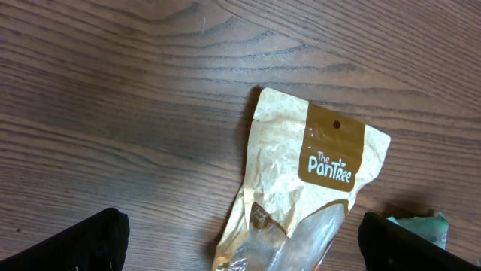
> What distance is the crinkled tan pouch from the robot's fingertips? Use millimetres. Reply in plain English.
I'd put it at 126 mm.
